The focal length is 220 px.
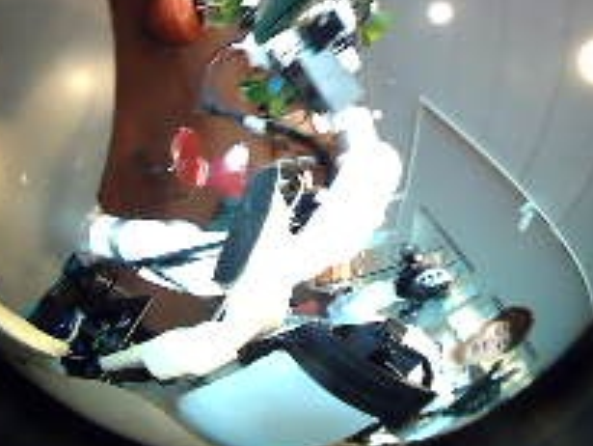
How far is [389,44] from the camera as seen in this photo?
2.457 m

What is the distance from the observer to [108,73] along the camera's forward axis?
14.03 inches

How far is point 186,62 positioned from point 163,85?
25.22 inches

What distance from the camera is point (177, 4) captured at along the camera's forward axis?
90.4cm

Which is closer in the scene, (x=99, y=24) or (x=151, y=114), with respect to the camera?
(x=99, y=24)

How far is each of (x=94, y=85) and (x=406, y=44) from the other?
10.880 ft

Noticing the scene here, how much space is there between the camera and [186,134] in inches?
56.08

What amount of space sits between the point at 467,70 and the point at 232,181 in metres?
2.350

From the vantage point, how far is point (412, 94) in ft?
8.520

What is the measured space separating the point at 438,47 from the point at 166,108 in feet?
9.804

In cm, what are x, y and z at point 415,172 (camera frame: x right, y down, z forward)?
(192.8, -62.1, 348.3)

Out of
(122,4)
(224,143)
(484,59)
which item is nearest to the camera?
(122,4)

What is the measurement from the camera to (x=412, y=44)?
199.9 cm

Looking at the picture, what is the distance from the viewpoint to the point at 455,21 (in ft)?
3.977

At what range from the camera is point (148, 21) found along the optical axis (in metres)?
1.019

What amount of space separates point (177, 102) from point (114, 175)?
3.690ft

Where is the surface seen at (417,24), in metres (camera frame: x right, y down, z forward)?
(1.592, -2.040, 1.672)

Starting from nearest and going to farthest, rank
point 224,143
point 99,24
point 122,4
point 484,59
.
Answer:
point 99,24 → point 122,4 → point 484,59 → point 224,143

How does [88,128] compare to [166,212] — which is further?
[166,212]

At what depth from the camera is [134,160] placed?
1411 millimetres

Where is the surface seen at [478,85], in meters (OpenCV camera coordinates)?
(1.767, -0.938, 1.466)

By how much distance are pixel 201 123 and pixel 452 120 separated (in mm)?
3035
